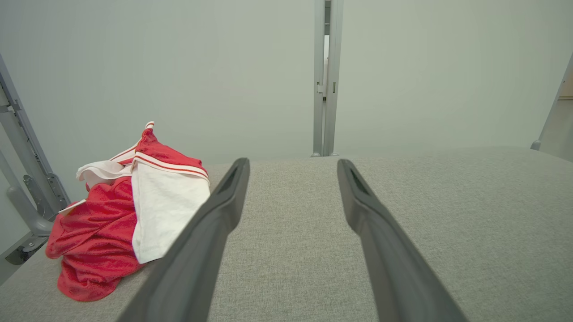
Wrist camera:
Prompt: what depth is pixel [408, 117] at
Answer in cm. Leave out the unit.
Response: 81.2

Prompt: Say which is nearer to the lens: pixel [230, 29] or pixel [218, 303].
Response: pixel [218, 303]

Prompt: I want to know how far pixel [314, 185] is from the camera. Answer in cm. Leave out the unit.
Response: 39.0

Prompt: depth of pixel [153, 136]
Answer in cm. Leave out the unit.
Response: 32.6

